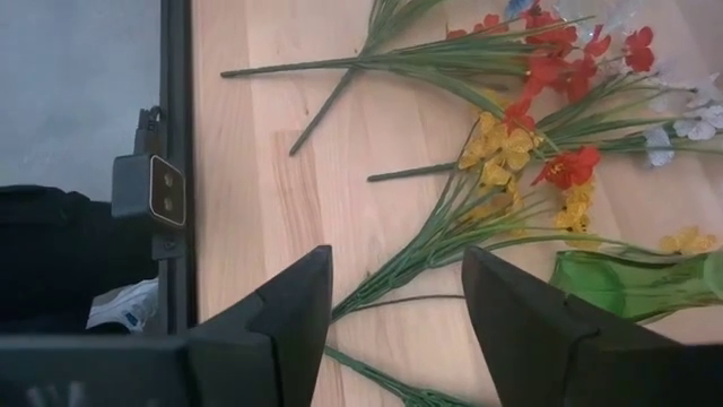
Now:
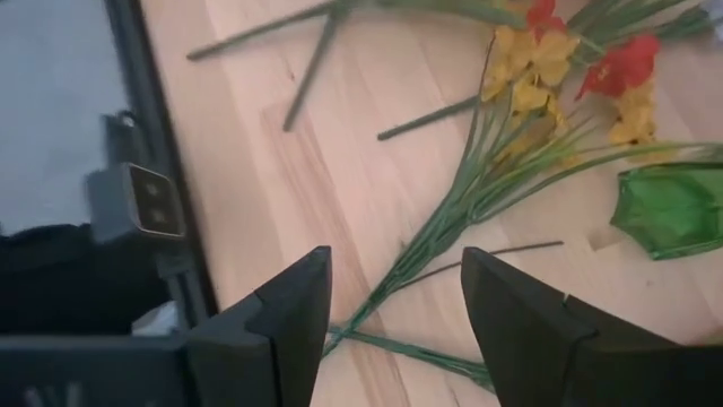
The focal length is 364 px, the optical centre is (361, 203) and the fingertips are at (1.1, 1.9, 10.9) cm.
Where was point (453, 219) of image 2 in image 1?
[414, 261]
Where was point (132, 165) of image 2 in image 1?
[156, 157]
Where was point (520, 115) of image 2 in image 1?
[485, 187]
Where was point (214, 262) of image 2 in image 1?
[202, 255]
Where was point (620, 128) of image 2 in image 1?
[563, 215]
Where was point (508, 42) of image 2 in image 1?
[488, 126]
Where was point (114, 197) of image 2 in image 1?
[136, 180]
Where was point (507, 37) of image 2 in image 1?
[488, 122]
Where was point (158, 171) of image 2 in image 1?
[176, 166]
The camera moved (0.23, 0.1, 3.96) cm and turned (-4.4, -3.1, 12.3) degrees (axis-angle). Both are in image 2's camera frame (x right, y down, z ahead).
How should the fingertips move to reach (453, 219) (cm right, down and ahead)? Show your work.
Same point in image 1: (414, 261)
Lens distortion: small
With the camera's turn undone = (414, 261) rotated by (4.4, 3.1, -12.3) degrees = (442, 219)
Shift in x = 442 - 453 = -11 px
Pixels from centre = 442 - 361 = 81 px
Depth = (focal length * move right - pixels from centre * move ahead) / shift = (364 * 0.23 - 81 * 3.96) / (-11) = (83.72 - 320.76) / (-11) = -237.04 / (-11) = 21.5 cm
Right of the camera = (x - centre x) * depth / focal length = (453 - 361) * 21.5 / 364 = 5.4 cm
Down from the camera = (y - centre y) * depth / focal length = (219 - 203) * 21.5 / 364 = 0.9 cm
Offset = (right, down, depth) - fingertips = (5.4, 0.9, 21.5) - (1.1, 1.9, 10.9) = (4.3, -1.0, 10.6) cm
Would closing now pinch that exact spot? no
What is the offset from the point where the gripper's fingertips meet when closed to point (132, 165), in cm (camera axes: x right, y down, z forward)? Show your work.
Same point in image 1: (156, 157)
Lens distortion: small
With the camera's turn undone = (156, 157) rotated by (4.4, 3.1, -12.3) degrees = (172, 172)
Shift in x = 172 - 132 = 40 px
Pixels from centre = 172 - 361 = -189 px
Depth = (focal length * move right - pixels from centre * move ahead) / shift = (364 * 0.23 - (-189) * 3.96) / 40 = (83.72 - (-748.44)) / 40 = 832.16 / 40 = 20.8 cm
Right of the camera ~ -13.3 cm
Down from the camera ~ -2.2 cm
Offset = (right, down, depth) - fingertips = (-13.3, -2.2, 20.8) - (1.1, 1.9, 10.9) = (-14.4, -4.1, 9.9) cm
Would closing now pinch that exact spot? no
